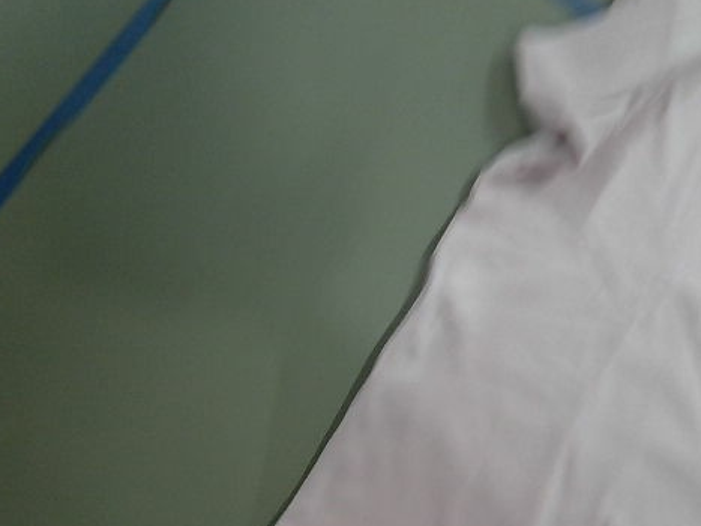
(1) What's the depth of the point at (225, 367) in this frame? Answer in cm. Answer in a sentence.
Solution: Relative to the camera, the point at (225, 367) sits at a depth of 32.2 centimeters.
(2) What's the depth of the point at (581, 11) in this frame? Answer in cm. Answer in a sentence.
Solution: Relative to the camera, the point at (581, 11) sits at a depth of 38.9 centimeters.
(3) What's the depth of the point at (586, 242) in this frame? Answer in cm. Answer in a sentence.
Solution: Relative to the camera, the point at (586, 242) sits at a depth of 35.3 centimeters.
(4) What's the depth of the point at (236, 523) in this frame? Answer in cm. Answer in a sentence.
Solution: Relative to the camera, the point at (236, 523) sits at a depth of 30.7 centimeters.
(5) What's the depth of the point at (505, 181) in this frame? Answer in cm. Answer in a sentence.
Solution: Relative to the camera, the point at (505, 181) sits at a depth of 35.7 centimeters.
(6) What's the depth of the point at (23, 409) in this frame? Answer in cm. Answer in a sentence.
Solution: Relative to the camera, the point at (23, 409) sits at a depth of 31.0 centimeters.
